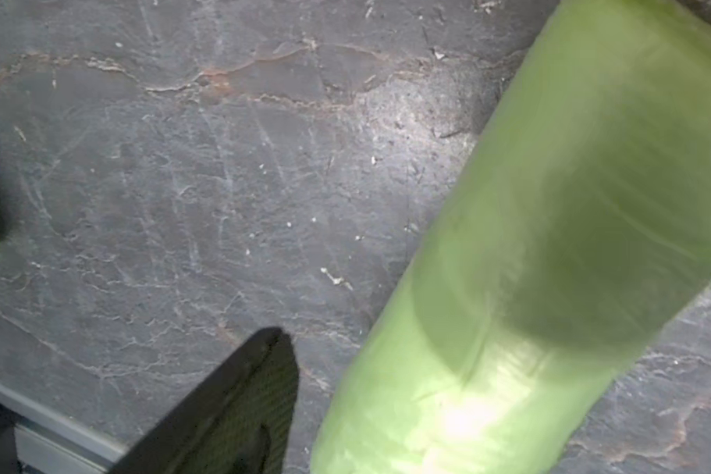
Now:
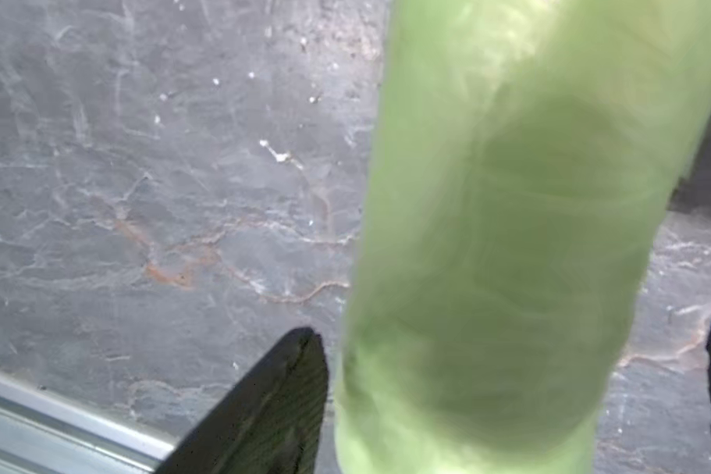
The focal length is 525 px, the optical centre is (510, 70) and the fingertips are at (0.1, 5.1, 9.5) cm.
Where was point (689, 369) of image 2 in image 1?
[678, 466]
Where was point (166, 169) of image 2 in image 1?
[254, 289]
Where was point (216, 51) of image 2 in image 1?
[288, 202]
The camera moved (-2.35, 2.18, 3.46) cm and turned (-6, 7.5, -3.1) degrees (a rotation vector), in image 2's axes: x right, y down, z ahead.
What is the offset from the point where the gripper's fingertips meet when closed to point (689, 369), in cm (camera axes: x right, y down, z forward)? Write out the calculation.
Match in image 1: (678, 466)
Lens distortion: small
With the camera's turn undone = (678, 466) rotated by (6, -7.5, 3.1) degrees = (578, 382)
Disparity in x = 578 - 689 = -111 px
Pixels from centre = 578 - 510 = 68 px
Depth = (focal length * move right - pixels from centre * move ahead) / disparity = (525 * (-2.35) - 68 * 3.46) / (-111) = (-1233.75 - 235.28) / (-111) = -1469.03 / (-111) = 13.2 cm
Right of the camera ~ 4.5 cm
Down from the camera ~ 7.0 cm
Offset = (right, down, depth) - fingertips = (4.5, 7.0, 13.2) - (0.1, 5.1, 9.5) = (4.4, 1.9, 3.7) cm
Between the fingers? no
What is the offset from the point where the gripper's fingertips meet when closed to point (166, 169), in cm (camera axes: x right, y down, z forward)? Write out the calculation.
Match in image 1: (254, 289)
Lens distortion: small, but non-square pixels can throw off triangulation
Depth by eye ~ 13.7 cm
Right of the camera ~ -9.0 cm
Down from the camera ~ 2.4 cm
Offset = (right, down, depth) - fingertips = (-9.0, 2.4, 13.7) - (0.1, 5.1, 9.5) = (-9.1, -2.7, 4.2) cm
Between the fingers? no
